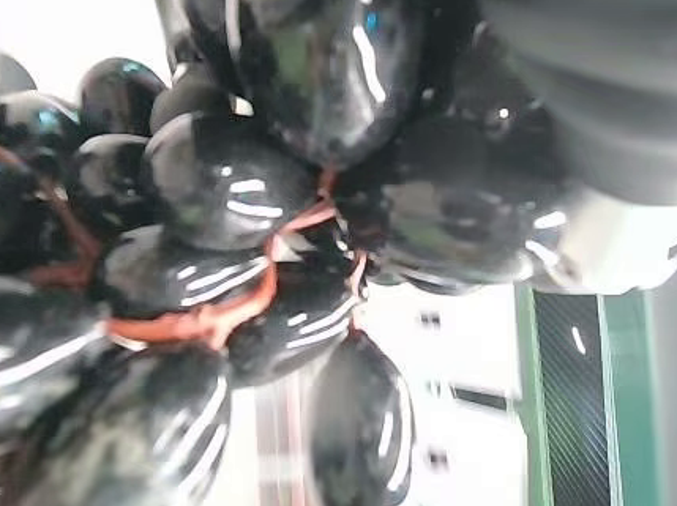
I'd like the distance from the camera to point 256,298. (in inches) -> about 3.4 inches
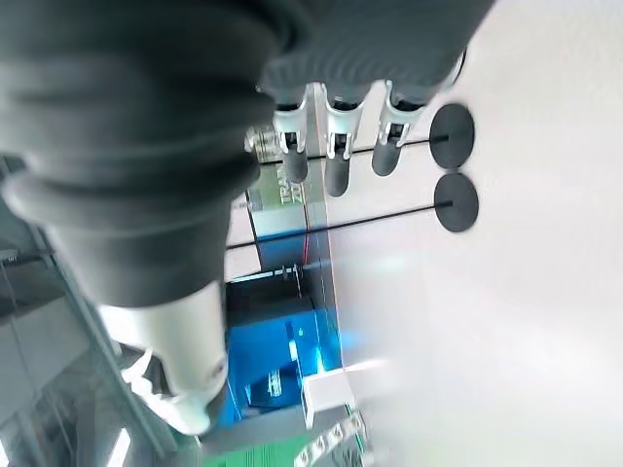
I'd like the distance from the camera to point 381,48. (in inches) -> about 3.1 inches
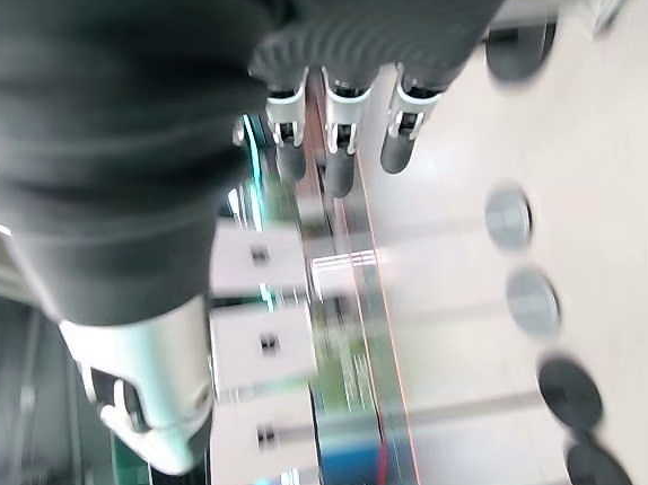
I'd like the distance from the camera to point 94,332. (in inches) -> about 3.1 inches
